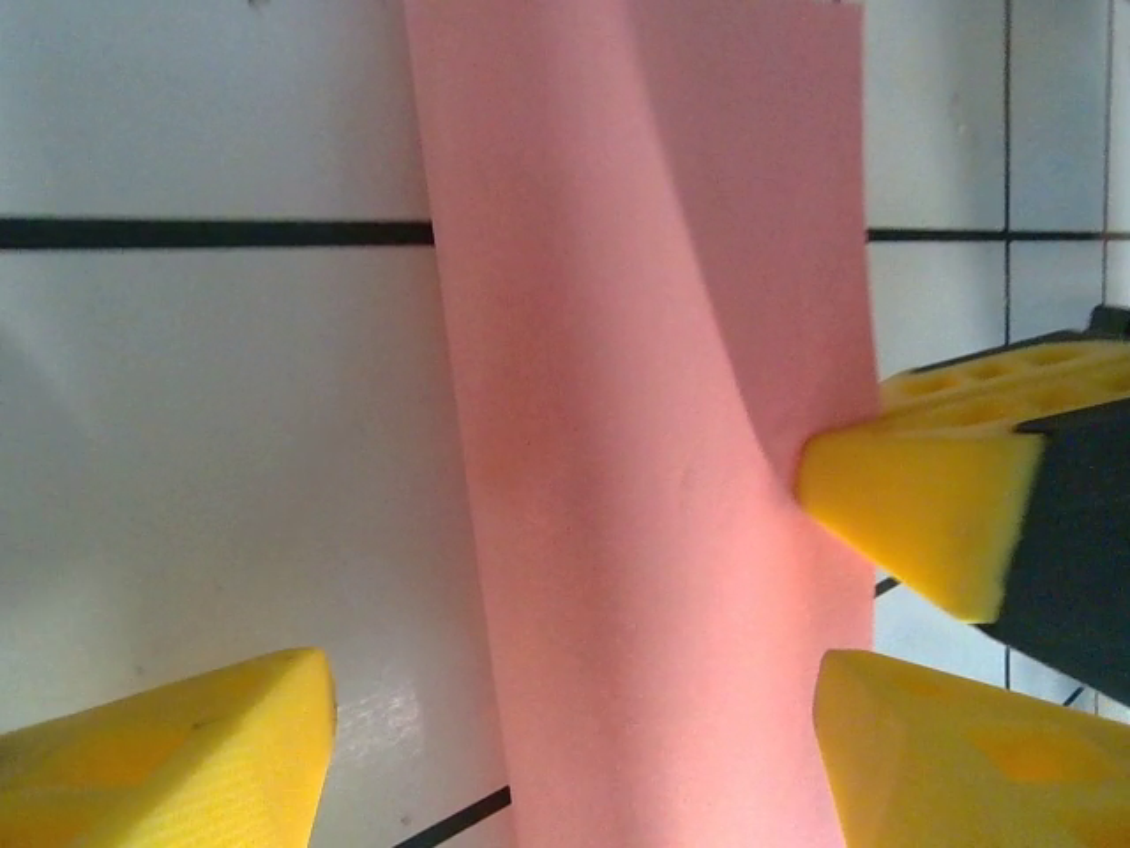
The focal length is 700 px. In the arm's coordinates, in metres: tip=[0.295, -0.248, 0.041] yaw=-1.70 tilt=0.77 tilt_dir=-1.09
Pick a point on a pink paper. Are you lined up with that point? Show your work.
Pink paper: at (700, 601)
Where the gripper would land if lowered vertically: (455, 622)
Offset right in the image ~ 0.038 m
Offset up in the image ~ 0.001 m
Image right, in the arm's axes = (cos(yaw), sin(yaw)) = (cos(-1.70), sin(-1.70)) = (-0.129, -0.992)
Image up, in the arm's axes = (-sin(yaw), cos(yaw)) = (0.992, -0.129)
Move = offset right * image right + offset up * image up = 0.038 * (-0.129, -0.992) + 0.001 * (0.992, -0.129) = (-0.004, -0.038) m
Goal = tip + move = (0.295, -0.248) + (-0.004, -0.038) = (0.291, -0.286) m
Length of the move = sqrt((-0.004)**2 + (-0.038)**2) = 0.038 m
Lined up (within 0.02 m)? 0.038 >= 0.02, so no
